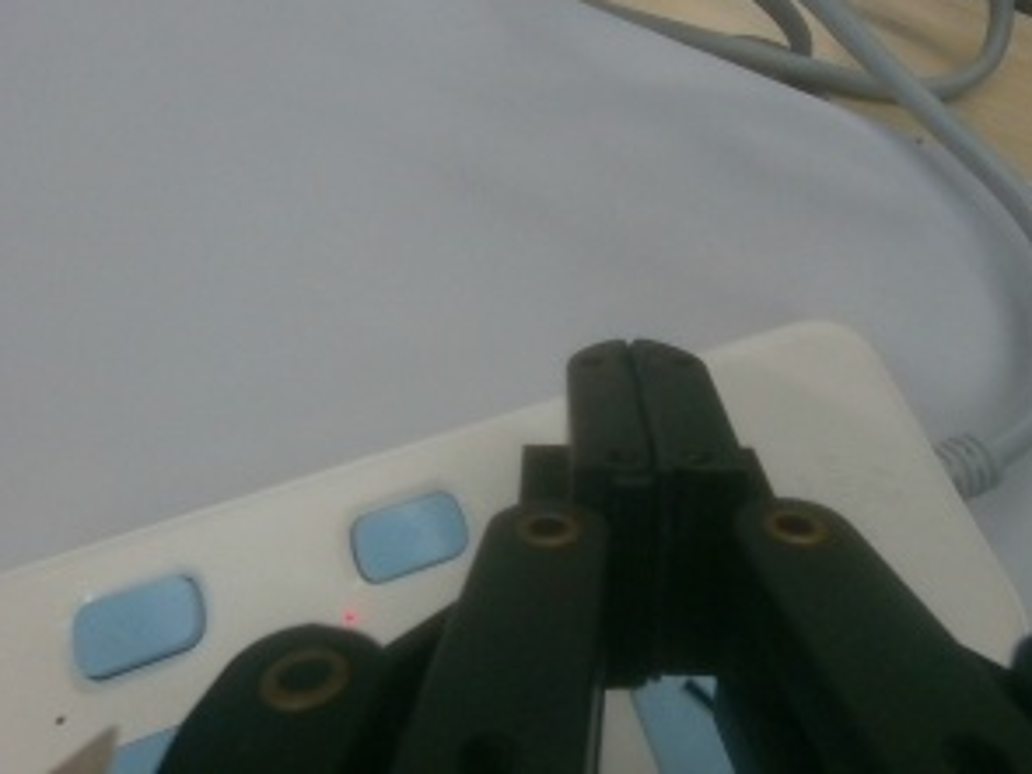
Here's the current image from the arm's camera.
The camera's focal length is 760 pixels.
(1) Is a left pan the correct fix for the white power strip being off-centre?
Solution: Yes.
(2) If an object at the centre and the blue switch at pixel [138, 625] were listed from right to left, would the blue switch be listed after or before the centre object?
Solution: After.
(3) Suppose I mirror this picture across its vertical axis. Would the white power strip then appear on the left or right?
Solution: Right.
